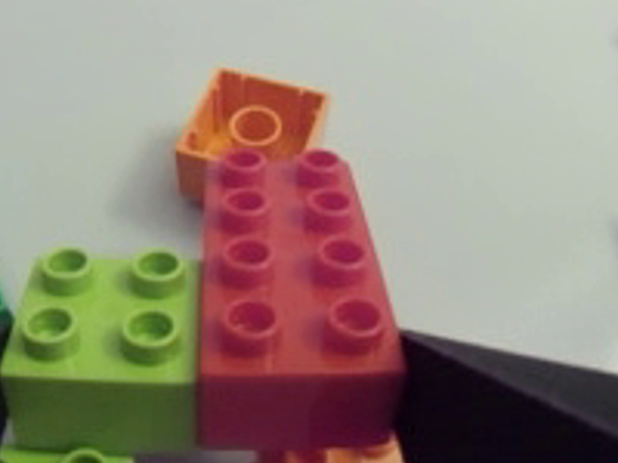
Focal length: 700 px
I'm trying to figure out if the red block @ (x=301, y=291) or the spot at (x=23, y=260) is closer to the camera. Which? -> red block @ (x=301, y=291)
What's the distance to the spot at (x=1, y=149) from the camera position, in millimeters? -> 193
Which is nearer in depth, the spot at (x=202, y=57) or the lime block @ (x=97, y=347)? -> lime block @ (x=97, y=347)
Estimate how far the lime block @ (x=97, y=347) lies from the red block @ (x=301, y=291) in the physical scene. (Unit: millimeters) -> 38
